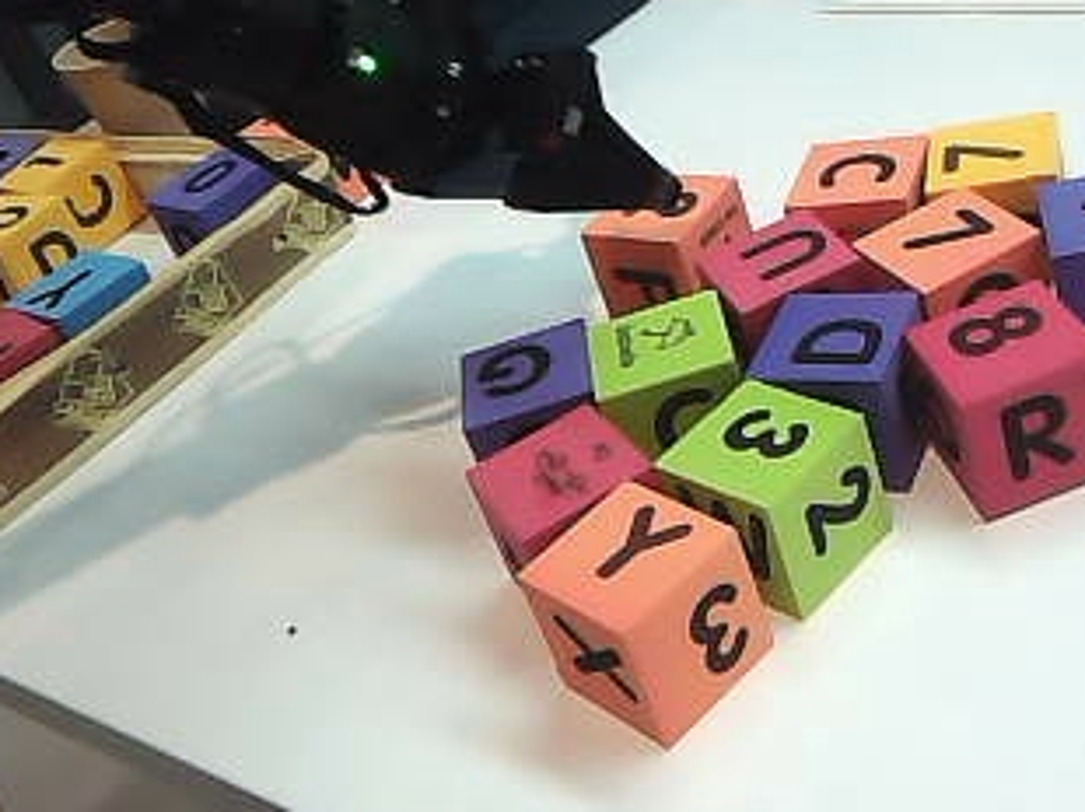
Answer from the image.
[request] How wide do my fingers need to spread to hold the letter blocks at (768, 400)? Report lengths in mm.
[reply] About 70mm.
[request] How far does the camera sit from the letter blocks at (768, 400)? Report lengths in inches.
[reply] That's 20.8in.
